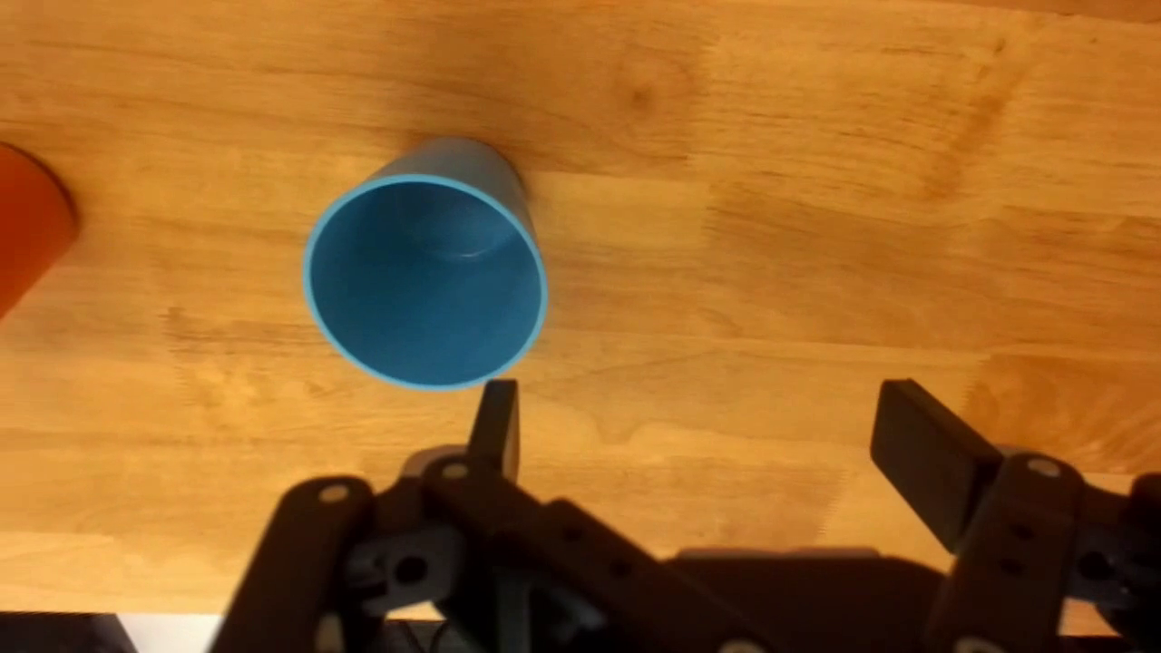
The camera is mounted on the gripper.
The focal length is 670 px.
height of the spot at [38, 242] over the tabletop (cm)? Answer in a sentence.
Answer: Its height is 2.9 centimetres.
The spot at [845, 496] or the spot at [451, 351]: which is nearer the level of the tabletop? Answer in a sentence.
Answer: It's the spot at [845, 496].
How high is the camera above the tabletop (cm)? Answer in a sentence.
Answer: The camera is at 27.5 centimetres.
